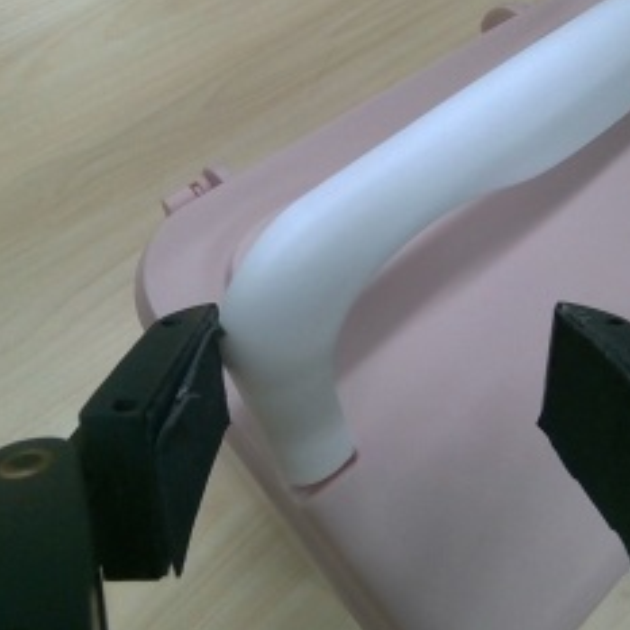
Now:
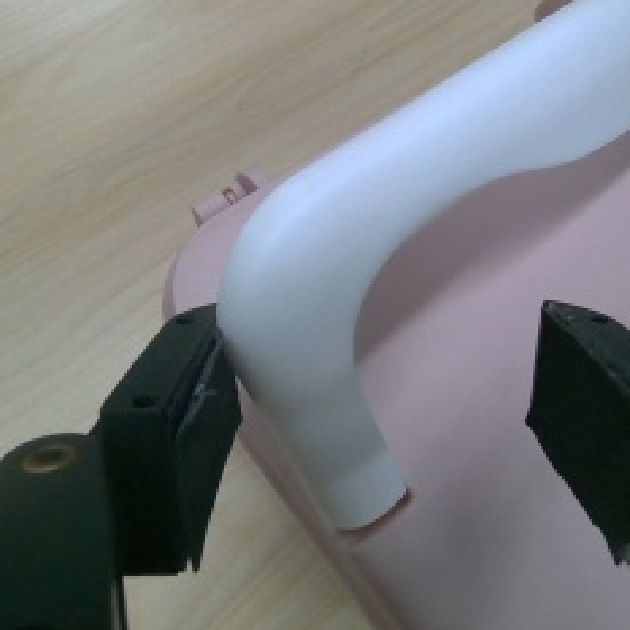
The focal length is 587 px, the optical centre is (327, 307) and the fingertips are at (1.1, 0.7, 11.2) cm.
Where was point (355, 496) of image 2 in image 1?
[309, 456]
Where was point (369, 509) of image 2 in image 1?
[324, 469]
